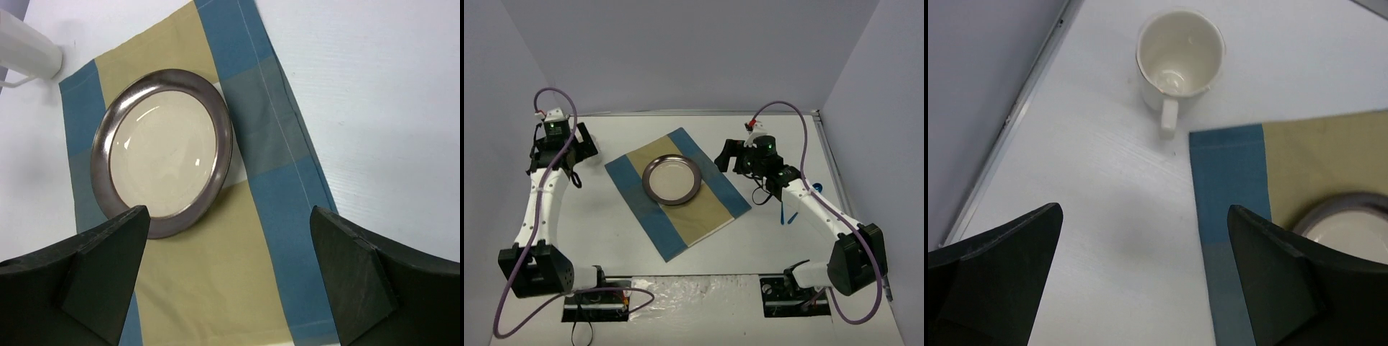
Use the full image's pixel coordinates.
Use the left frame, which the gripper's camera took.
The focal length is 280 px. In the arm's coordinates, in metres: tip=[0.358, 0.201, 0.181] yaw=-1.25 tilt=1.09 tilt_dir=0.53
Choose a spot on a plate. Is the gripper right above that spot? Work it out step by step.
Plate: at (161, 150)
Where the gripper would land: (293, 219)
Offset right in the image ≈ -0.169 m
Offset up in the image ≈ 0.094 m
Image right, in the arm's axes = (cos(yaw), sin(yaw)) = (cos(-1.25), sin(-1.25)) = (0.315, -0.949)
Image up, in the arm's axes = (-sin(yaw), cos(yaw)) = (0.949, 0.315)
Move = offset right × image right + offset up × image up = -0.169 × (0.315, -0.949) + 0.094 × (0.949, 0.315) = (0.036, 0.190) m
New position = tip + move = (0.358, 0.201) + (0.036, 0.190) = (0.394, 0.391) m
Distance to move = √(0.036² + 0.190²) = 0.193 m
Lined up (within 0.02 m)? 0.193 ≥ 0.02, so no
